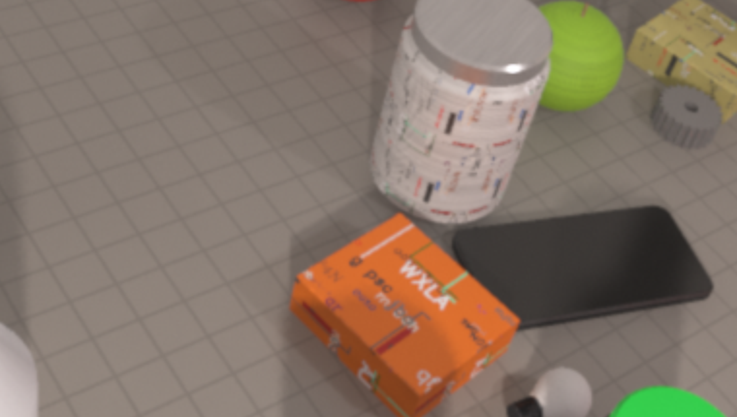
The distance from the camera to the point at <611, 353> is 66.0 cm.
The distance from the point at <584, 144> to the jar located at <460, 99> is 17.8 cm.
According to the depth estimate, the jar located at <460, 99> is 62.6 cm from the camera.
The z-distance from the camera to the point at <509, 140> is 65.8 cm.
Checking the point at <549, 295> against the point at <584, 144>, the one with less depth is the point at <549, 295>.
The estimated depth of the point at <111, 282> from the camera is 63.3 cm.
